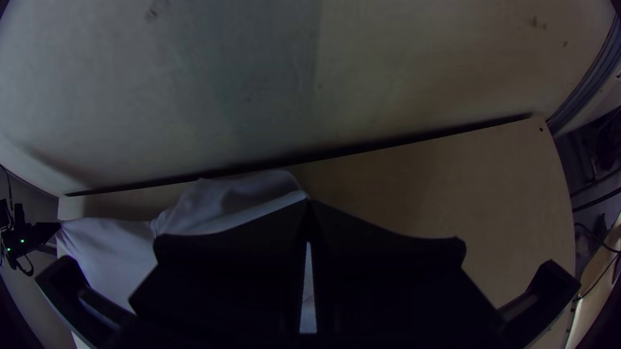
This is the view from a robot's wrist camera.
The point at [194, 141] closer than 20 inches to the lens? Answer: yes
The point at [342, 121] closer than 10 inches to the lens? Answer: yes
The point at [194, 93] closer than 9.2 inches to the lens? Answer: yes
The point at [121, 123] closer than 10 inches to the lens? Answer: yes
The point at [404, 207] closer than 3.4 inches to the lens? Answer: no
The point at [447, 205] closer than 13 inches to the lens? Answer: yes
